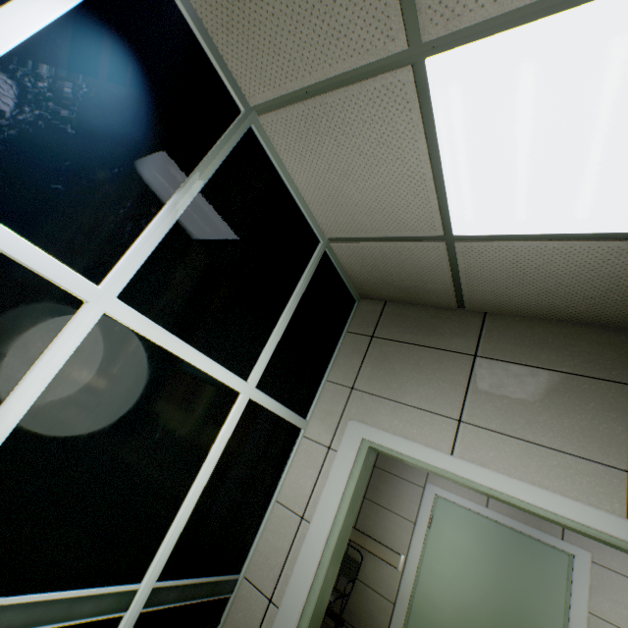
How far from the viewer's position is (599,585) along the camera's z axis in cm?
348

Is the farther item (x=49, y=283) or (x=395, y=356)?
(x=395, y=356)

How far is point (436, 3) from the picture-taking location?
107 cm

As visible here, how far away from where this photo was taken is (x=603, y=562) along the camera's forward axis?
3557 mm

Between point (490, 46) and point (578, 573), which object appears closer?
point (490, 46)

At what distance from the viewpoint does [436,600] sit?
3.97 meters

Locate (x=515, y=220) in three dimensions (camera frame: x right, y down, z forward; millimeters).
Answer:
(1054, -490, 1641)

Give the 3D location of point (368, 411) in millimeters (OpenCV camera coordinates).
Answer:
(415, 744, 2393)

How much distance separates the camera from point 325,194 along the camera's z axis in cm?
204

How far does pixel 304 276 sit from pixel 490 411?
1.53 metres

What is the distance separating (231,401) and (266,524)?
1073 mm

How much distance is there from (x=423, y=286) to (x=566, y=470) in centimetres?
140

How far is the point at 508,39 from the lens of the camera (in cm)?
107

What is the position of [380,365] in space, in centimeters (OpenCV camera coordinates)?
(54, 42, 256)

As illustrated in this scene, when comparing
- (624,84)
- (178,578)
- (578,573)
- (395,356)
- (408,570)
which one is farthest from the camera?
(408,570)

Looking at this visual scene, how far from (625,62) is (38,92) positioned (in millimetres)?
1915

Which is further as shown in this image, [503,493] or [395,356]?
[395,356]

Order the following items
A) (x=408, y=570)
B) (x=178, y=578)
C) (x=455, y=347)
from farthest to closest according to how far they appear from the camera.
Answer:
1. (x=408, y=570)
2. (x=455, y=347)
3. (x=178, y=578)

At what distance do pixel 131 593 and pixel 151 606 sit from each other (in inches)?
7.5

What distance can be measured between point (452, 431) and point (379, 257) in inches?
51.5

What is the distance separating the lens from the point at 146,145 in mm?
1336

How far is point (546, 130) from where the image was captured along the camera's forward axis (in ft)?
4.09

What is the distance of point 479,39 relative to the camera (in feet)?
3.65
